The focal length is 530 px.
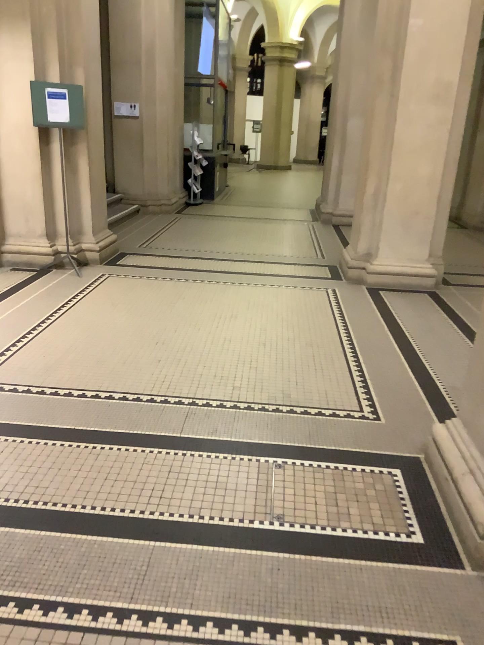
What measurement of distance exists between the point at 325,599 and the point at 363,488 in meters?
0.63

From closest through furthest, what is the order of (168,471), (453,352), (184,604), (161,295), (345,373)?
(184,604), (168,471), (345,373), (453,352), (161,295)

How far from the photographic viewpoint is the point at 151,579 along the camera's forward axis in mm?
1822

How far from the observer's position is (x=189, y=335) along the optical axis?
397cm

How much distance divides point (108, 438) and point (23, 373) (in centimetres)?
96

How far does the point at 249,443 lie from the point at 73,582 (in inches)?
43.4

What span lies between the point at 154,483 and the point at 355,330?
2.36 m

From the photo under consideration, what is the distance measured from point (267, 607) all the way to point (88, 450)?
3.76 feet

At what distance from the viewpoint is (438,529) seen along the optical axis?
2.12m

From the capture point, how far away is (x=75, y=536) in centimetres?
198

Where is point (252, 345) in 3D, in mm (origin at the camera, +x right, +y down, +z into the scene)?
(80, 215, 3850)

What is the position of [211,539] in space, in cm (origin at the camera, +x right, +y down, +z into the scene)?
(-11, 85, 203)

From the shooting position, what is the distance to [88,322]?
4.11 m

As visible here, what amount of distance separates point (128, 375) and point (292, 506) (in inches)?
58.2

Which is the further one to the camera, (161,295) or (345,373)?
(161,295)

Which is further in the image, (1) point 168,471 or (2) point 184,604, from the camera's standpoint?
(1) point 168,471

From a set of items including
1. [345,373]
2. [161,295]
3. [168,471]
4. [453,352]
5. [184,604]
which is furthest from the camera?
[161,295]

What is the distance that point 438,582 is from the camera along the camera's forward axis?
186 cm

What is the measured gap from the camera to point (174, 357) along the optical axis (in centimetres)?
359

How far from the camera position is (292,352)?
3.75 m

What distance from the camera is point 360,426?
2.88m

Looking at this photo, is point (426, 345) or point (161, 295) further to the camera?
point (161, 295)

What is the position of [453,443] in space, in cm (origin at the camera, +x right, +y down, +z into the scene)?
(94, 57, 237)
